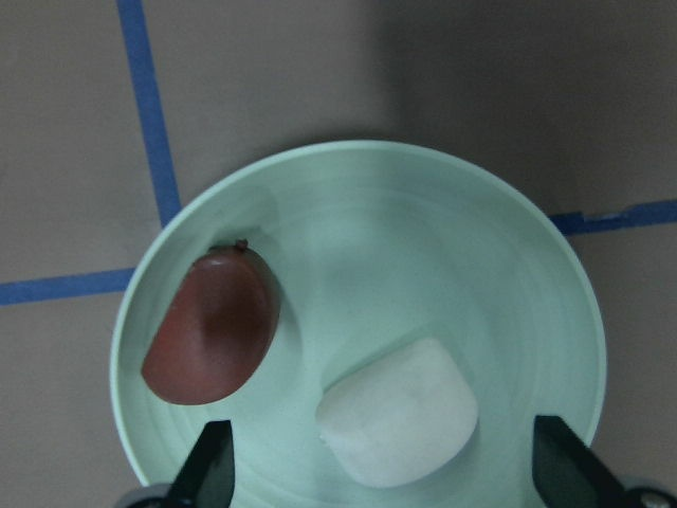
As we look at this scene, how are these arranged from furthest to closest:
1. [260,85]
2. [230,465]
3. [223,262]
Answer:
1. [260,85]
2. [223,262]
3. [230,465]

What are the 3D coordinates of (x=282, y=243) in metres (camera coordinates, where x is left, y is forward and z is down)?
(0.024, 0.204, -0.005)

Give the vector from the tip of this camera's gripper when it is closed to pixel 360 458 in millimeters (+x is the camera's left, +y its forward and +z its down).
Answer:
(5, 26, 19)

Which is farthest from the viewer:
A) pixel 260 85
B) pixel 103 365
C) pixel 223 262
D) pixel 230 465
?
pixel 103 365

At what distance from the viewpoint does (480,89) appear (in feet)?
0.653

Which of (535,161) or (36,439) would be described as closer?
(535,161)

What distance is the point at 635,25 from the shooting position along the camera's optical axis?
0.195 metres

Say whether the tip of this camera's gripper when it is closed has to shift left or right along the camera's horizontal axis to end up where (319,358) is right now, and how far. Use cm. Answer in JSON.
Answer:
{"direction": "left", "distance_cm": 2.2}

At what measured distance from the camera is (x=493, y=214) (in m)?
0.190

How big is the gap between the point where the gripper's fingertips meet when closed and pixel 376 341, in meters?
0.057

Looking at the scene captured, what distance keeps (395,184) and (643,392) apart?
0.152 meters

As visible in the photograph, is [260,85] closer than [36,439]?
Yes

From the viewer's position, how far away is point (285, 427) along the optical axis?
22.0cm

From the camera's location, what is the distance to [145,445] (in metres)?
0.202

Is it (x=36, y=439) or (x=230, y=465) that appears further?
(x=36, y=439)

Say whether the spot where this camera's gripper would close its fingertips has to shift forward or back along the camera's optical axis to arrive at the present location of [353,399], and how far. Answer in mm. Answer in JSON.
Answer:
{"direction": "forward", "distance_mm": 33}

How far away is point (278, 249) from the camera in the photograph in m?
0.204

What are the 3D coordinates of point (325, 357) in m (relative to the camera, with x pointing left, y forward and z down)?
(0.007, 0.214, 0.044)

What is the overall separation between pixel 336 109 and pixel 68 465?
0.672ft

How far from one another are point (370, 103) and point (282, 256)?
2.86 inches

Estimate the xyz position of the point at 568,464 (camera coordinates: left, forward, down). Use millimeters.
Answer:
(-57, 122, 52)

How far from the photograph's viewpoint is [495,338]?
212 millimetres

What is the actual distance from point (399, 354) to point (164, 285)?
100 mm

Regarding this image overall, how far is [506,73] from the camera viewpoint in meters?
0.198

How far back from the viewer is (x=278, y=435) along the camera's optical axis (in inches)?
8.70

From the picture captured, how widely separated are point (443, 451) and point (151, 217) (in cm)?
15.1
